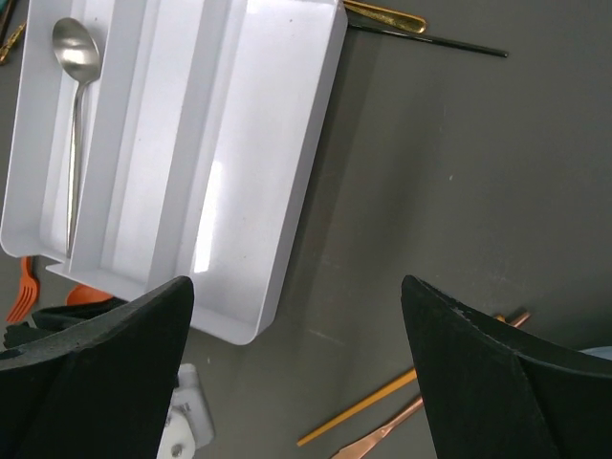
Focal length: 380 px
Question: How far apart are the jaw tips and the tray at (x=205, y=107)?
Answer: 22.2 cm.

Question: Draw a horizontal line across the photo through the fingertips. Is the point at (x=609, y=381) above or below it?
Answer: Below.

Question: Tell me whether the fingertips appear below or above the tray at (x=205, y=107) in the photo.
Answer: Below.

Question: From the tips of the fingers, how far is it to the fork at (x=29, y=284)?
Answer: 36.2 cm.

